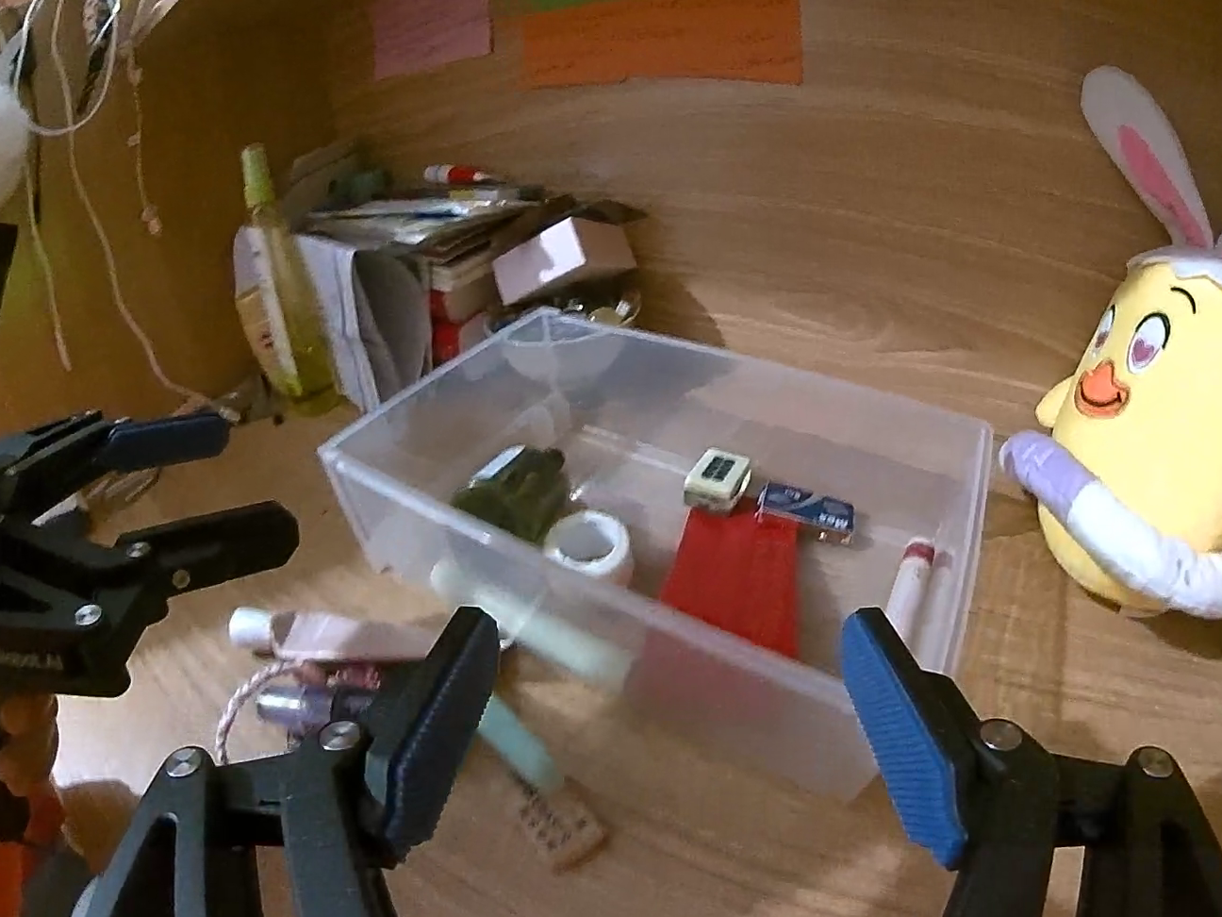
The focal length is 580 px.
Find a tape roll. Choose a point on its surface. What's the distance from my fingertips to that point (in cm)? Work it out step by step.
Where the fingertips would meet: pixel (671, 631), depth ≈ 12.9 cm
Tape roll: pixel (589, 541), depth ≈ 26.2 cm
Forward = object depth - fingertip depth = 26.2 - 12.9 = 13.3 cm
Right of the fingertips ≈ -3.6 cm
Down from the fingertips ≈ -0.4 cm
Total distance = √(forward² + right² + down²) = √(13.3² + (-3.6)² + (-0.4)²) = 13.8 cm
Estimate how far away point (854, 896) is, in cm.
15.0
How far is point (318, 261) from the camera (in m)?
0.335
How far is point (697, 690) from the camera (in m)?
0.176
